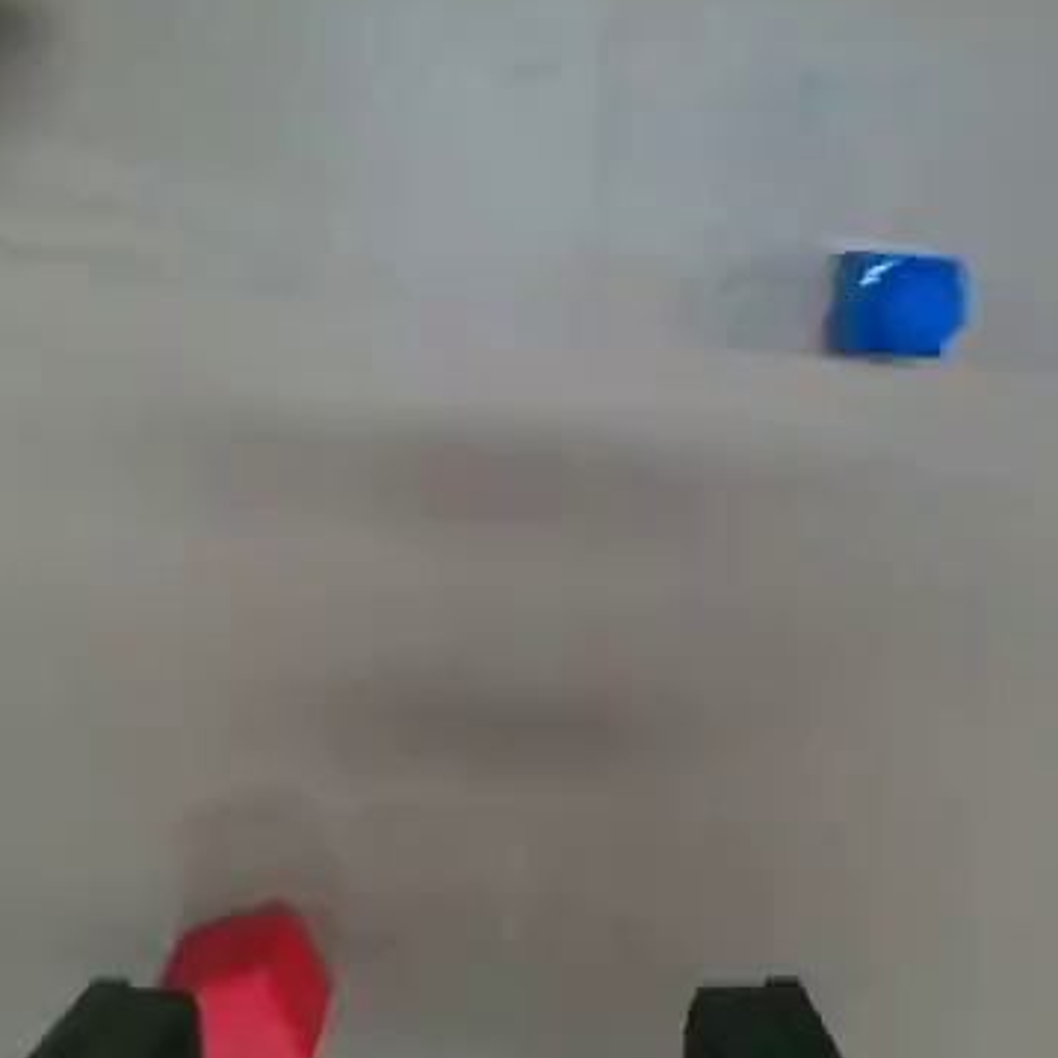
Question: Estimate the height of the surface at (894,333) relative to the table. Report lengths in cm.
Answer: 4.9 cm

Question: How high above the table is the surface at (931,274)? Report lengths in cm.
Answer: 4.8 cm

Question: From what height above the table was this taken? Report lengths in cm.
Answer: 41.7 cm

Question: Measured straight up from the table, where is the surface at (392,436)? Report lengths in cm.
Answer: 0.0 cm

